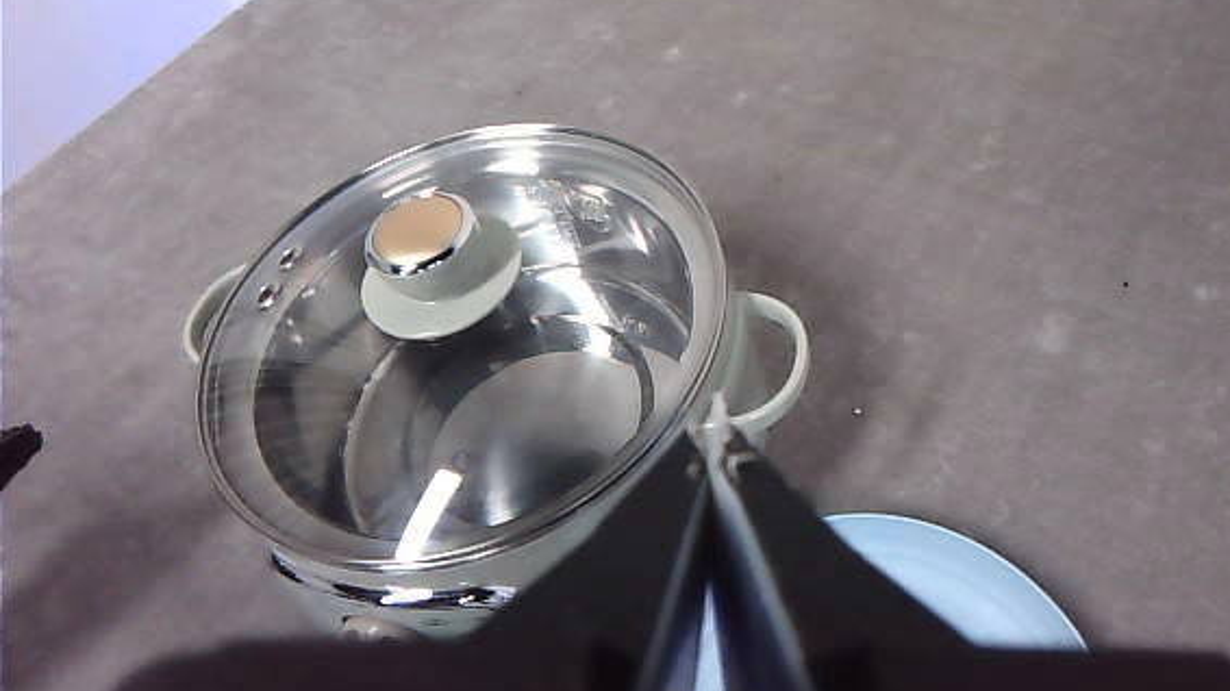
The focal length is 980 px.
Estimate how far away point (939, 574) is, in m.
0.45
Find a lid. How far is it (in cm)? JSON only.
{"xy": [387, 437], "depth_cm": 51.5}
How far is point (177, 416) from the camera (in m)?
0.60
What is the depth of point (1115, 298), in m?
0.55
